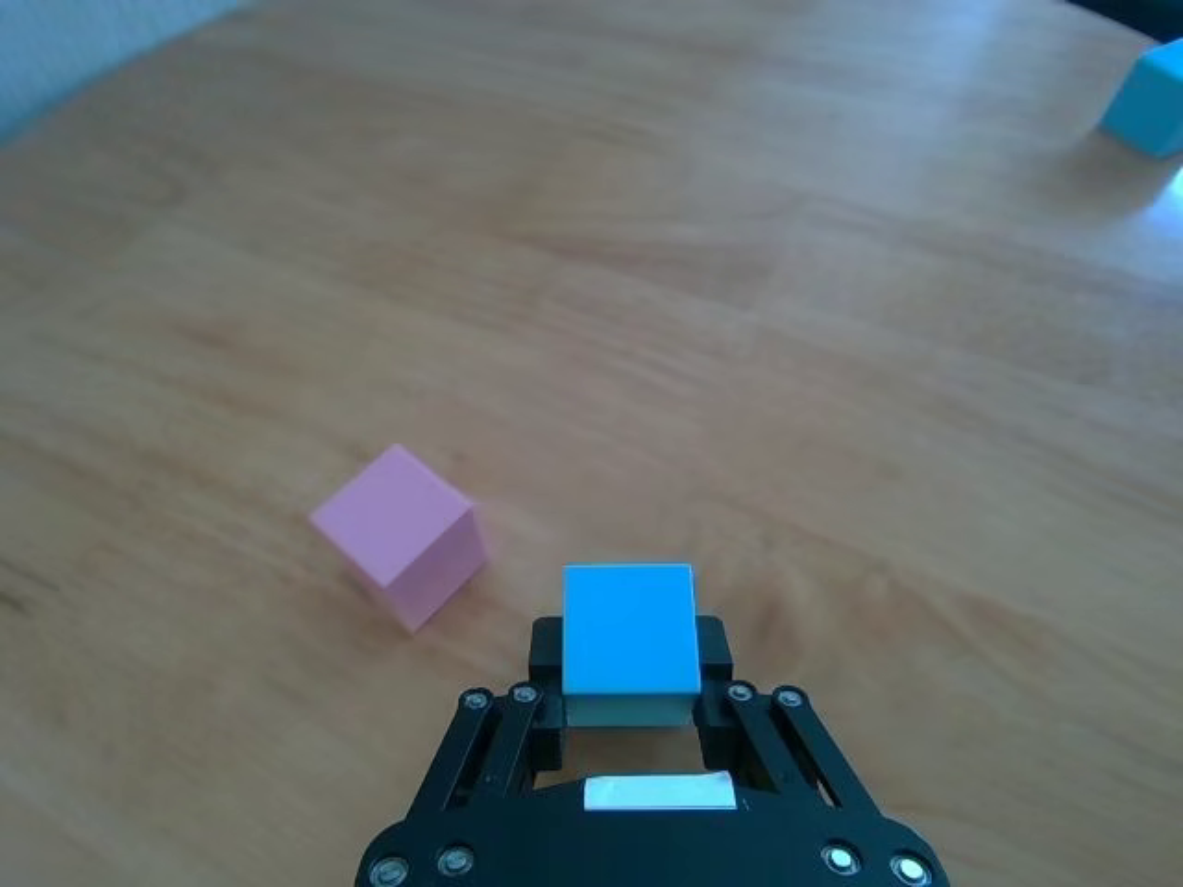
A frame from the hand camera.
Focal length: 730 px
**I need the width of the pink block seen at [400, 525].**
Just about 4.0cm.

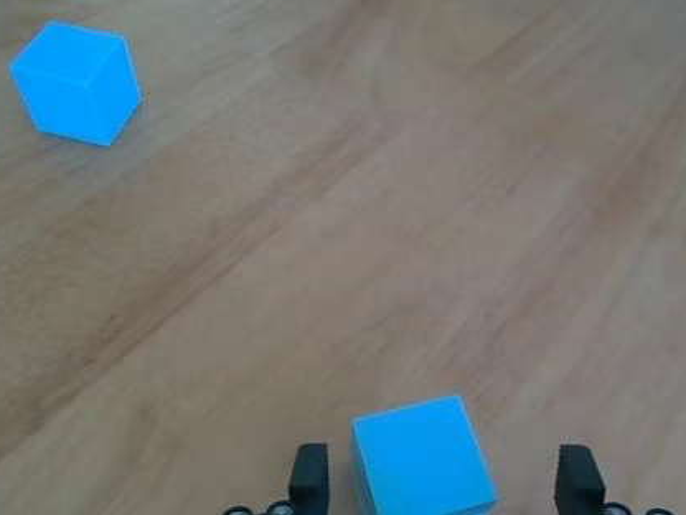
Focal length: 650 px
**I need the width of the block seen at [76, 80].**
Just about 4.8cm.

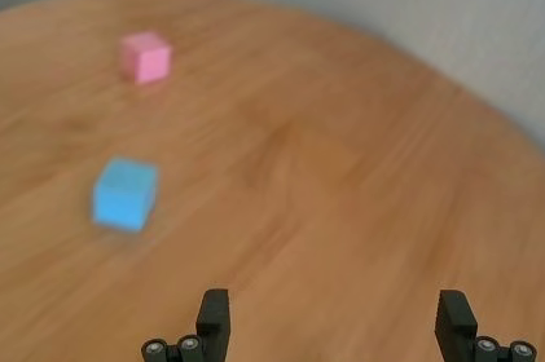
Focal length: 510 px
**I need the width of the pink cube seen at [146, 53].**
Just about 4.1cm.

